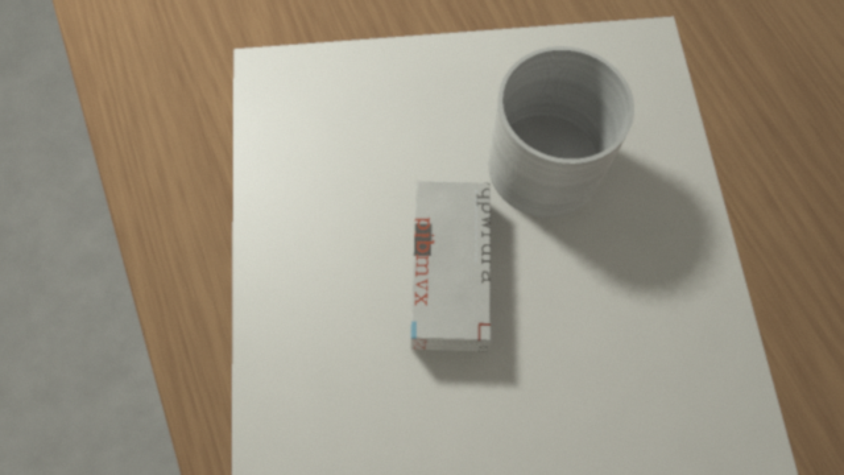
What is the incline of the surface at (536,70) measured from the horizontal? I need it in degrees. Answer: 90
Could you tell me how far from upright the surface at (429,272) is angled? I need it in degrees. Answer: 90
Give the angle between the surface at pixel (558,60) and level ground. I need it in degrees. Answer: 90
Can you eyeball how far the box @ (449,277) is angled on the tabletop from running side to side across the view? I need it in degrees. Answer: 88
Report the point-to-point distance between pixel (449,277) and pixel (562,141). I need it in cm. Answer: 12.8
